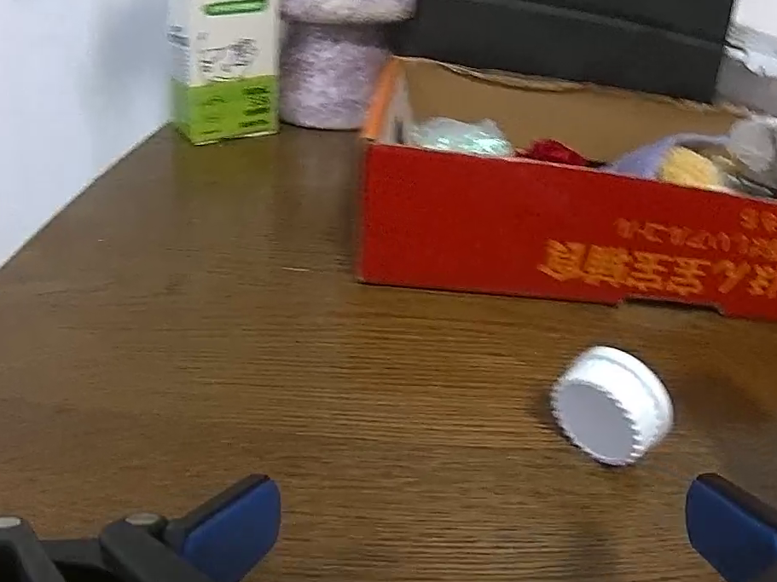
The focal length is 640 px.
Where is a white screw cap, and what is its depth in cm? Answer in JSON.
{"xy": [613, 404], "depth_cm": 19.9}
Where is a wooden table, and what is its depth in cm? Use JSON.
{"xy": [188, 300], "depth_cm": 26.9}
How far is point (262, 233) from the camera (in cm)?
33.1
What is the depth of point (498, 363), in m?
0.262
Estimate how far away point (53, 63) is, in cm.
53.3
